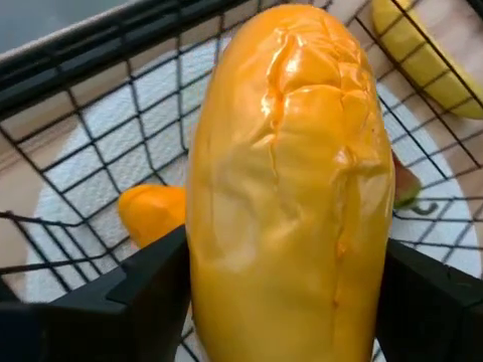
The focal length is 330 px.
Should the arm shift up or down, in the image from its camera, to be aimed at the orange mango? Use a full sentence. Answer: To aim directly at the orange mango, the end effector must shift, in its own camera frame, up.
